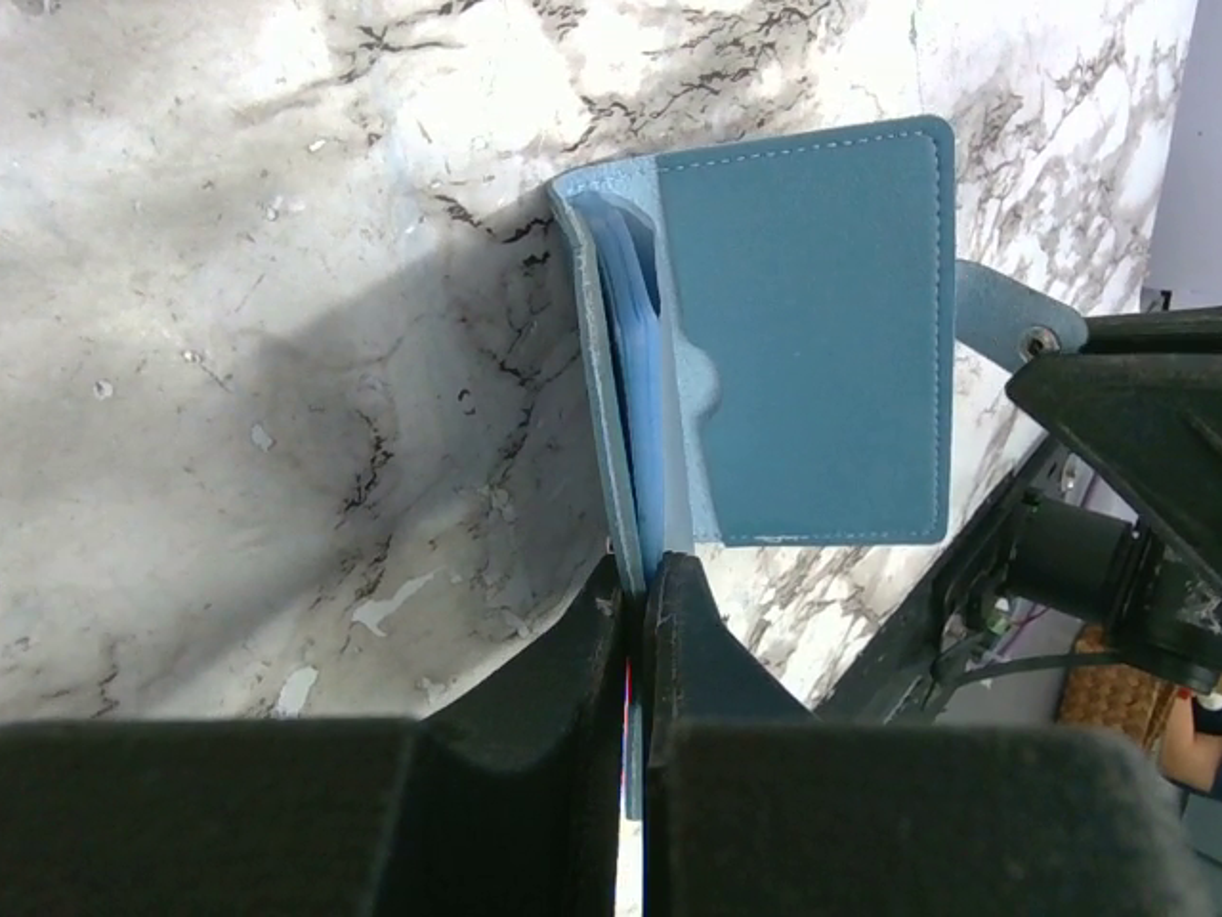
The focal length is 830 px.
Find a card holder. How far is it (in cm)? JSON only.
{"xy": [758, 247], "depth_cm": 16.6}
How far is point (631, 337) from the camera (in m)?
0.121
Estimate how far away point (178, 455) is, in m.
0.125
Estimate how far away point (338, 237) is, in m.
0.135
